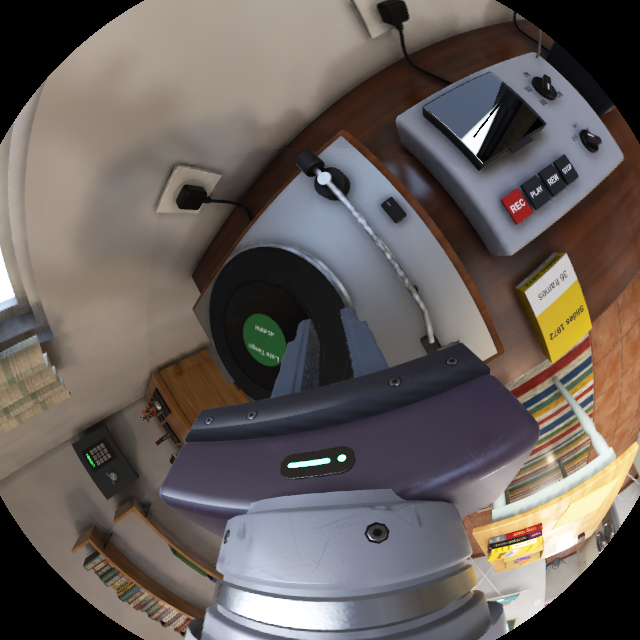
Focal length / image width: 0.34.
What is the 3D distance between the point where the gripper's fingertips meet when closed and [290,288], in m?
0.100

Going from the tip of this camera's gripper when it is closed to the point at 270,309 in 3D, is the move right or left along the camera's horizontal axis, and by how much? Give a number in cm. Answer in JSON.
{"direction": "left", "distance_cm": 7.3}

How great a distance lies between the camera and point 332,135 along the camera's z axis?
0.840 feet

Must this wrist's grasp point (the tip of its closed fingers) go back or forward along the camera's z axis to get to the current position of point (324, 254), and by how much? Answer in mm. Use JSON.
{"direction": "forward", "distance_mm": 64}

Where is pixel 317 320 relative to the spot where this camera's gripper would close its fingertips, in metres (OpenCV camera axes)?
(-0.011, -0.005, 0.074)

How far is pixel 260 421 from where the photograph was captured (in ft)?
0.219

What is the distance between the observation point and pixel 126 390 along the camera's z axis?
799mm

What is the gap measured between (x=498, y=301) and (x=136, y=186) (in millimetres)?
510

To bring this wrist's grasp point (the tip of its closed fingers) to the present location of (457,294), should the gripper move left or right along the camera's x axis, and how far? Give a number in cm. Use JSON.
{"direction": "right", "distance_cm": 13.5}

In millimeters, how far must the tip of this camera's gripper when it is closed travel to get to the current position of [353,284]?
81

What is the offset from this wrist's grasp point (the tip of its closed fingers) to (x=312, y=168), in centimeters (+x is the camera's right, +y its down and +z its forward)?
(-1.6, -16.2, 0.4)

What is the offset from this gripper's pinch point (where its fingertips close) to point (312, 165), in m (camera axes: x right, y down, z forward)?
(-0.016, -0.162, -0.001)

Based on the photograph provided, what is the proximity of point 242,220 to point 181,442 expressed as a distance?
4.316 feet

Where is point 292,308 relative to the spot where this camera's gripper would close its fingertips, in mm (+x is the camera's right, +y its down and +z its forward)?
(-42, -20, 82)

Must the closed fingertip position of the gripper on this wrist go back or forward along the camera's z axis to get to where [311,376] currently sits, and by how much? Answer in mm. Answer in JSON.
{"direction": "back", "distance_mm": 64}

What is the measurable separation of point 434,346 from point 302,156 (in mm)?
235

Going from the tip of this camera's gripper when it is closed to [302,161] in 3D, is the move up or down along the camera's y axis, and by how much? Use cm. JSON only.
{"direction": "up", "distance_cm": 16.9}

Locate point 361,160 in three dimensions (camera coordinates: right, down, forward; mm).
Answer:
(46, -178, 198)

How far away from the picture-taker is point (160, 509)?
77.7 centimetres

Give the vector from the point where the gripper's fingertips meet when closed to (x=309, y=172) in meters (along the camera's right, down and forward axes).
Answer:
(-0.019, -0.159, 0.009)
